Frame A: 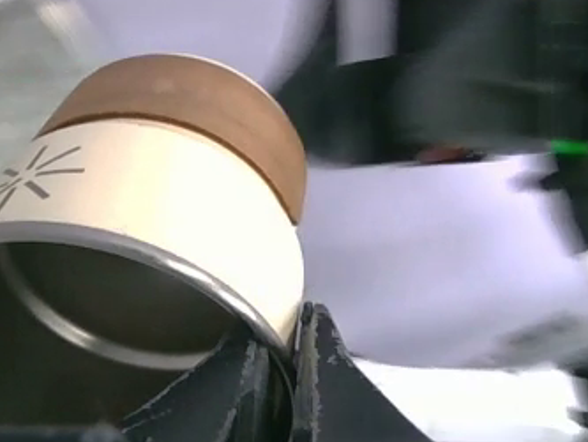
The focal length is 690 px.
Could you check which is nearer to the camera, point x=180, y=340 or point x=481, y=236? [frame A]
Point x=180, y=340.

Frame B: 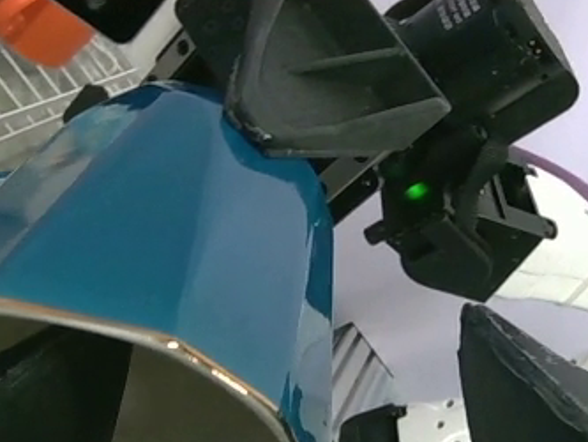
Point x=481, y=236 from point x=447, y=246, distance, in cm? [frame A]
Approx. 4.2 cm.

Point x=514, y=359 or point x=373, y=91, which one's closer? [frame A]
Point x=373, y=91.

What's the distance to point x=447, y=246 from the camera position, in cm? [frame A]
Approx. 82.6 cm.

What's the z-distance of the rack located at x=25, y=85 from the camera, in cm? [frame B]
Approx. 65.3 cm.

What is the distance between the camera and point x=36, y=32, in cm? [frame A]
Approx. 66.2 cm.

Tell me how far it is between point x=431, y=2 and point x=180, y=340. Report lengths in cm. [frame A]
Approx. 20.7 cm.

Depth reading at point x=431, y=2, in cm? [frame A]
Approx. 30.8 cm.

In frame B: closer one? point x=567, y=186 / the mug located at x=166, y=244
The mug located at x=166, y=244.

